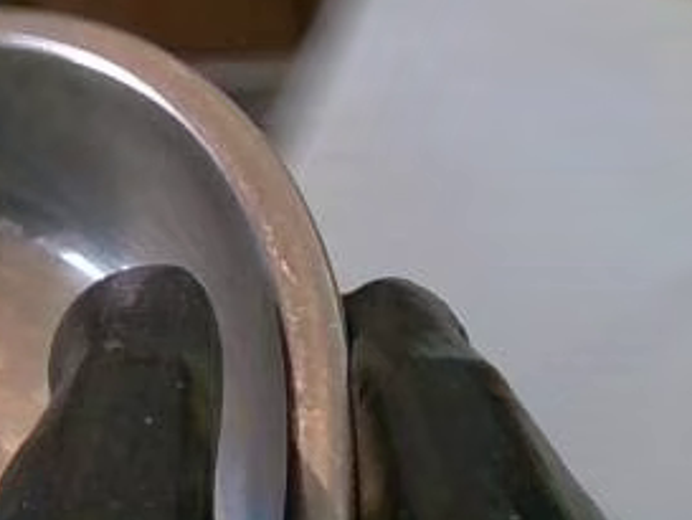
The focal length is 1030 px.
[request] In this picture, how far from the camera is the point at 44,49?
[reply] approx. 13.5 centimetres
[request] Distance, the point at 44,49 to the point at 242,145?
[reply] approx. 4.0 centimetres
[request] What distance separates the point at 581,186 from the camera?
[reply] approx. 20.5 centimetres
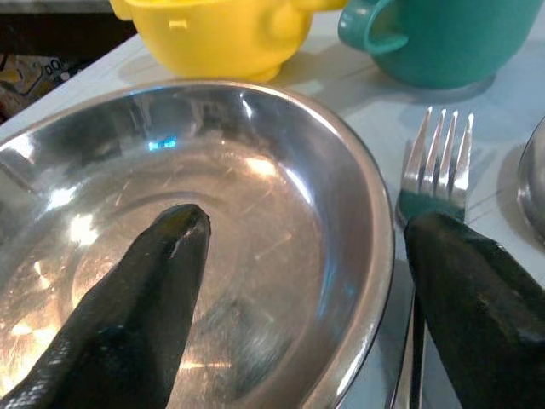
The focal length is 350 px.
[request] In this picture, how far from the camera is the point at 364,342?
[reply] approx. 7.5 centimetres
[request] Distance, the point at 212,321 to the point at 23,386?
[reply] approx. 6.9 centimetres
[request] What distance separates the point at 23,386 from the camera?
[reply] approx. 5.3 centimetres
